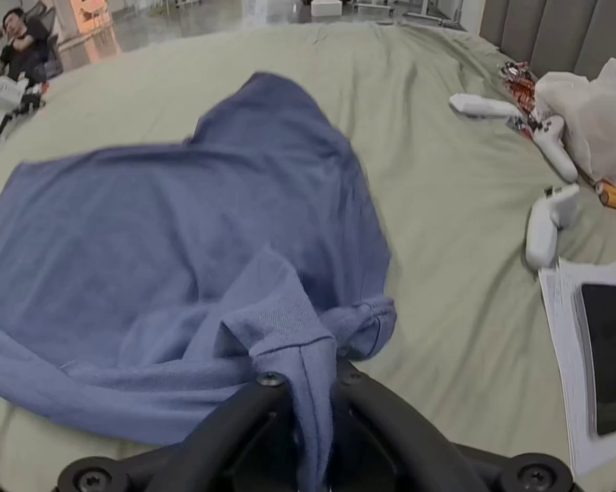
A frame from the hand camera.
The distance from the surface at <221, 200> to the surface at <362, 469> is 300 millimetres.
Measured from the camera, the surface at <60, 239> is 303 millimetres away.
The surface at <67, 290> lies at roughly 261 millimetres from the camera.
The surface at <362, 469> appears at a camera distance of 67 millimetres.
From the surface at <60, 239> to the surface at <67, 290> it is 89 millimetres.
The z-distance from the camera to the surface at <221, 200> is 322 millimetres.
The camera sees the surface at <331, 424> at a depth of 84 millimetres.
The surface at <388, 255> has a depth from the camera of 273 millimetres.
